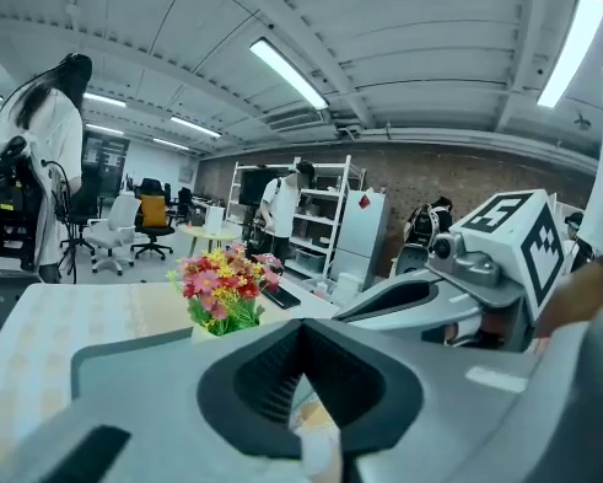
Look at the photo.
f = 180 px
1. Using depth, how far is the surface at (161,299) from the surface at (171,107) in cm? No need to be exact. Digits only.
490
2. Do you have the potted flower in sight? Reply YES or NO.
YES
